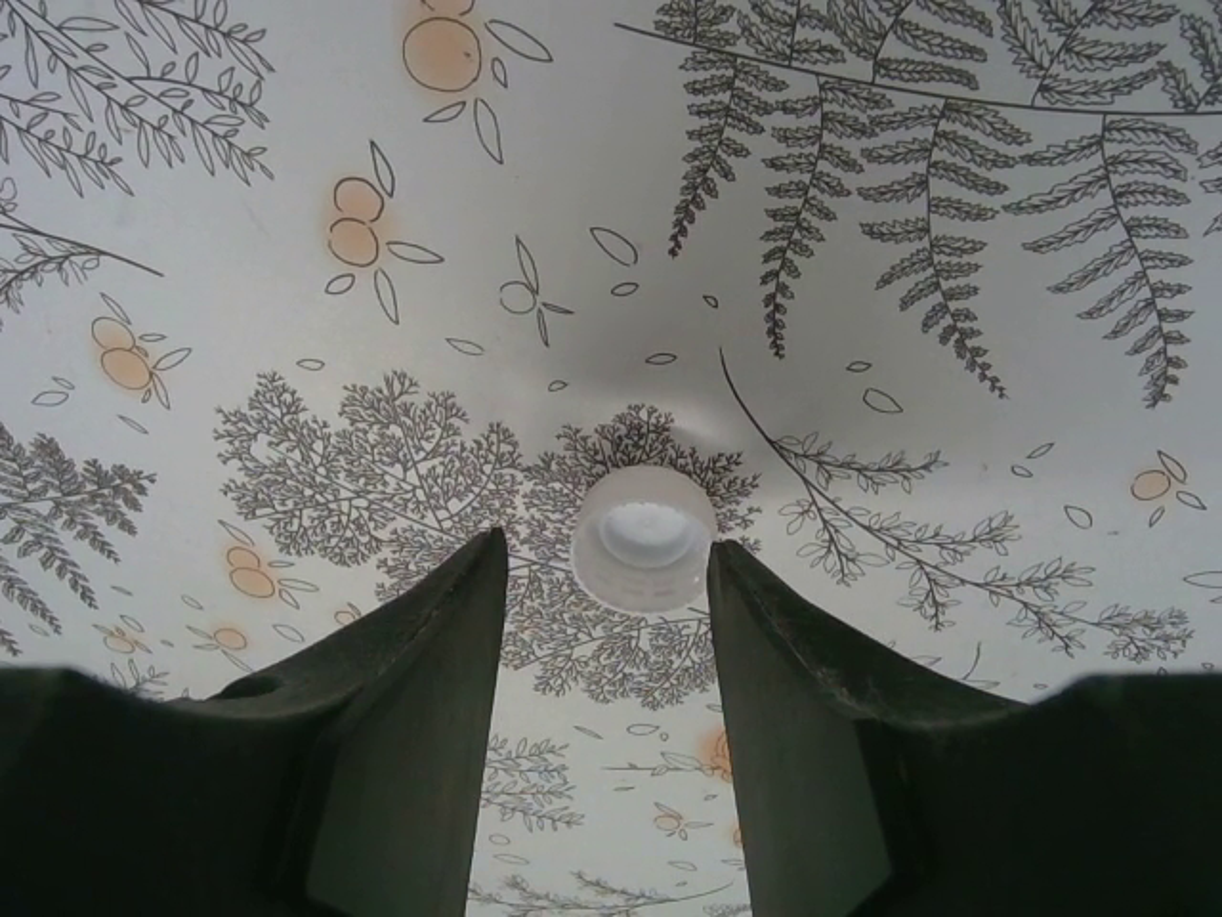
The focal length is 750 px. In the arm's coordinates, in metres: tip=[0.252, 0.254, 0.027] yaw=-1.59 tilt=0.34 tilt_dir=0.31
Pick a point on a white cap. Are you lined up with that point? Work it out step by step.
White cap: pixel (646, 524)
Going straight down, the gripper lands at: (612, 521)
Gap right in the image ~ 0.007 m
Gap up in the image ~ -0.002 m
Image right, in the arm's axes = (cos(yaw), sin(yaw)) = (cos(-1.59), sin(-1.59)) = (-0.019, -1.000)
Image up, in the arm's axes = (-sin(yaw), cos(yaw)) = (1.000, -0.019)
Move = gap right * image right + gap up * image up = 0.007 * (-0.019, -1.000) + (-0.002) * (1.000, -0.019) = (-0.002, -0.007) m
Goal = tip + move = (0.252, 0.254) + (-0.002, -0.007) = (0.250, 0.247) m
Distance to move = sqrt((-0.002)**2 + (-0.007)**2) = 0.007 m
Lined up (within 0.02 m)? 0.007 < 0.02, so yes
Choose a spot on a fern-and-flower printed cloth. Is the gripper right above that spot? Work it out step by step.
Fern-and-flower printed cloth: pixel (367, 276)
Going straight down, the gripper lands at: (612, 521)
Gap right in the image ~ -0.047 m
Gap up in the image ~ 0.049 m
Image right, in the arm's axes = (cos(yaw), sin(yaw)) = (cos(-1.59), sin(-1.59)) = (-0.019, -1.000)
Image up, in the arm's axes = (-sin(yaw), cos(yaw)) = (1.000, -0.019)
Move = gap right * image right + gap up * image up = -0.047 * (-0.019, -1.000) + 0.049 * (1.000, -0.019) = (0.050, 0.046) m
Goal = tip + move = (0.252, 0.254) + (0.050, 0.046) = (0.302, 0.300) m
Distance to move = sqrt(0.050**2 + 0.046**2) = 0.068 m
Lined up (within 0.02 m)? 0.068 >= 0.02, so no
